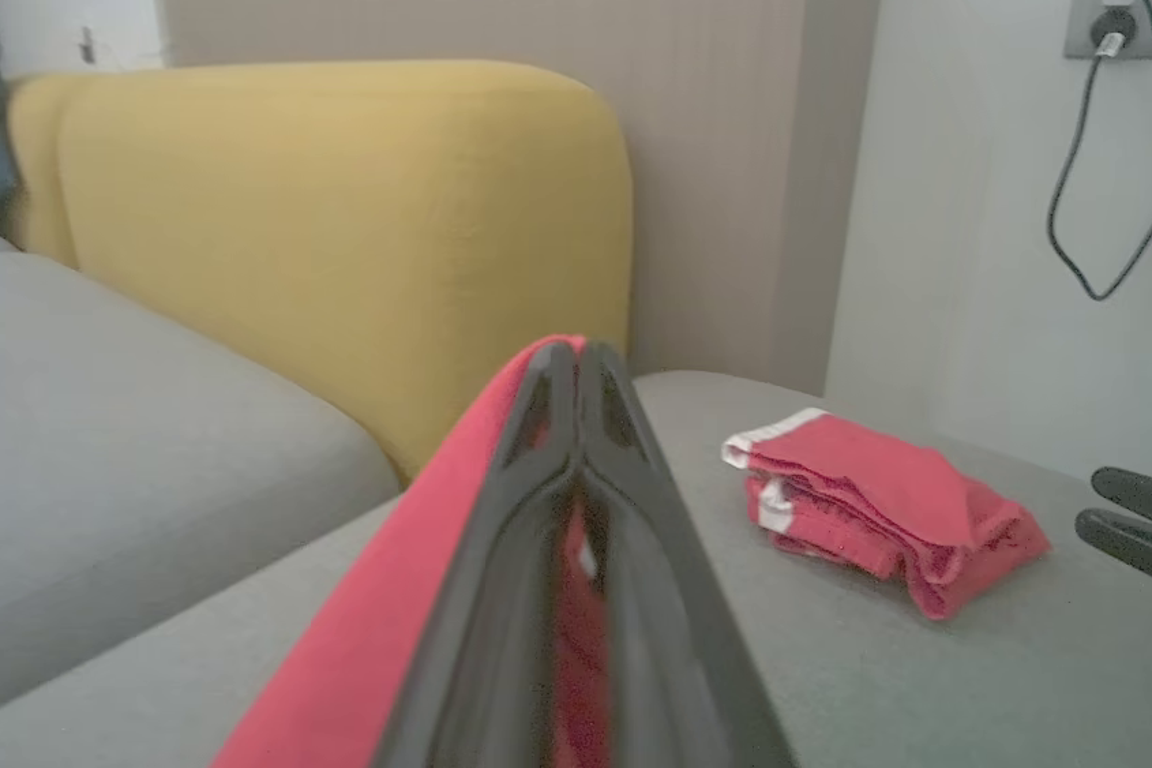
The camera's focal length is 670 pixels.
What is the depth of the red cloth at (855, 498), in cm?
39.2
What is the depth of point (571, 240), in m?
0.70
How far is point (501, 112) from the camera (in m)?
0.62
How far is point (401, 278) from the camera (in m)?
0.64
